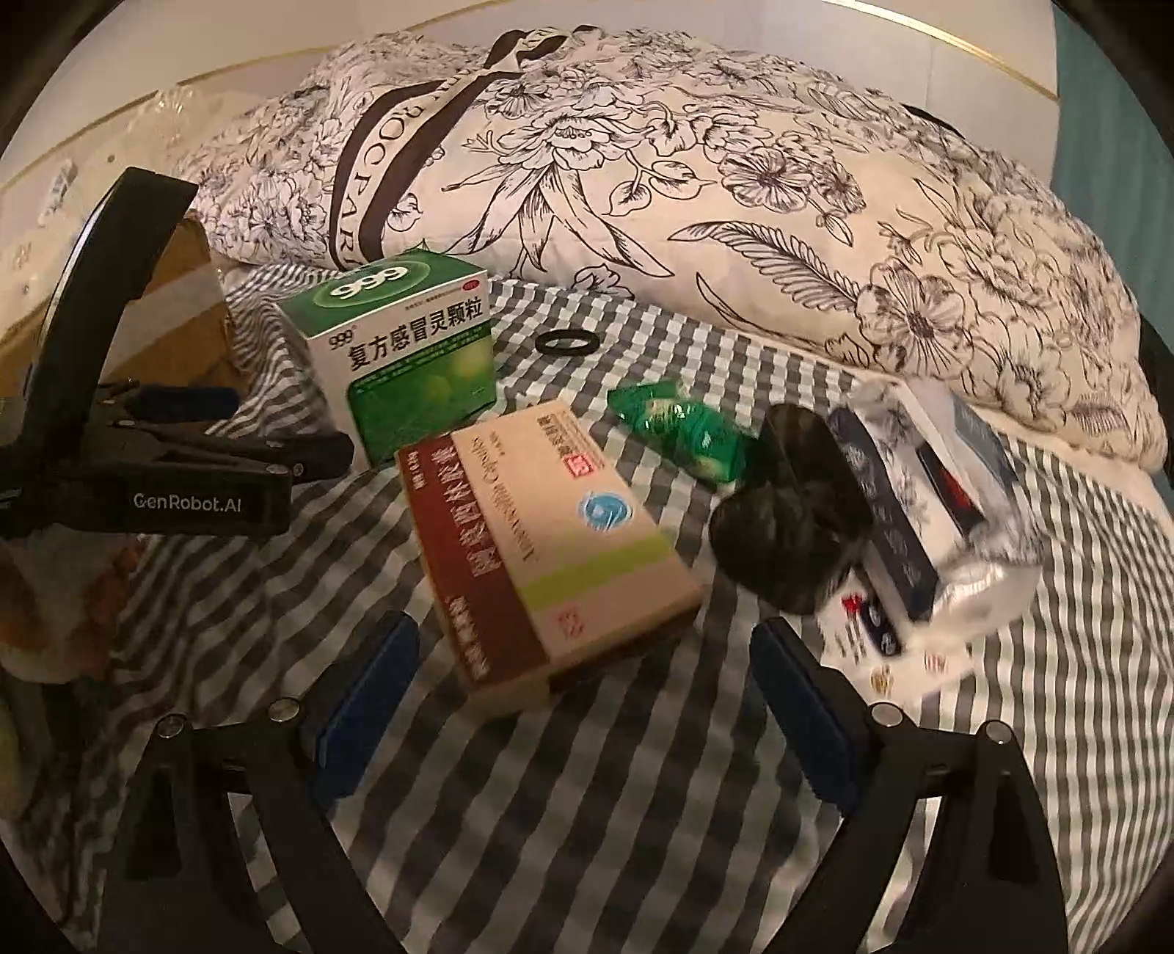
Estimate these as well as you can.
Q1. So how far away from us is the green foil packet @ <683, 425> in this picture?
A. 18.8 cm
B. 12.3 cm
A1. A

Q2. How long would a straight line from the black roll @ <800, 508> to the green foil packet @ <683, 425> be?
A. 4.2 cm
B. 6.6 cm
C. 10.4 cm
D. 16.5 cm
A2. B

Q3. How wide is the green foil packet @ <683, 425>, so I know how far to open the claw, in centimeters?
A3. 2.9 cm

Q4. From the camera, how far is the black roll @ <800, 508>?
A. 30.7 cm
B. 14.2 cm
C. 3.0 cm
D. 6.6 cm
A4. B

